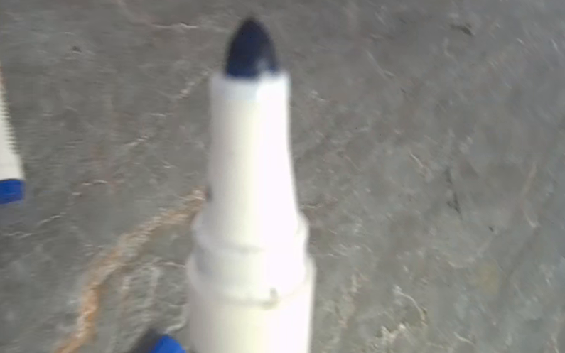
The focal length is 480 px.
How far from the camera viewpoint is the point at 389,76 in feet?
1.086

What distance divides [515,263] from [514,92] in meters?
0.137

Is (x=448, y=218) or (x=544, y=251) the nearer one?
(x=448, y=218)

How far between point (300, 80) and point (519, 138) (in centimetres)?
20.9

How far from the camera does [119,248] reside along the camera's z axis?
198mm

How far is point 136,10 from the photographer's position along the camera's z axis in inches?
9.24

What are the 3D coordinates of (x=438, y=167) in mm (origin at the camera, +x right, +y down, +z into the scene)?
(101, -5, 333)

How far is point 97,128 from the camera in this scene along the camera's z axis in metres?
0.207

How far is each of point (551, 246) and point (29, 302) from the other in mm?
365

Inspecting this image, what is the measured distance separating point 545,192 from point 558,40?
0.534 ft

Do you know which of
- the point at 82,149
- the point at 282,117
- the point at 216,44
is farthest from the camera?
the point at 216,44

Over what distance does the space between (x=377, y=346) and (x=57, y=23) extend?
220 mm

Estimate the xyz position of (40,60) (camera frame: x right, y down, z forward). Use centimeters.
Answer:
(-10.6, -4.7, 20.1)

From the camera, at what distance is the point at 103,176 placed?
7.99 inches

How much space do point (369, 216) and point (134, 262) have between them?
0.143 m

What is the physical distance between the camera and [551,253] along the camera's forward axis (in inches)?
15.01

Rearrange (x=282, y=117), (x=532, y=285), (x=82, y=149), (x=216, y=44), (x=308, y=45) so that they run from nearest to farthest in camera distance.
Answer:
(x=282, y=117), (x=82, y=149), (x=216, y=44), (x=308, y=45), (x=532, y=285)

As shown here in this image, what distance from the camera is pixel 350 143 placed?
0.961 ft

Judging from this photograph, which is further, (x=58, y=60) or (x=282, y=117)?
(x=58, y=60)

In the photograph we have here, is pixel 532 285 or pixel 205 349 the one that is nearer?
pixel 205 349

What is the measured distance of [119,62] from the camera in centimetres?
22.2

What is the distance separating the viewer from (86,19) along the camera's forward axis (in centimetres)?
21.9

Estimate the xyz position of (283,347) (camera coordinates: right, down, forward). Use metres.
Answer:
(0.000, 0.017, 0.051)
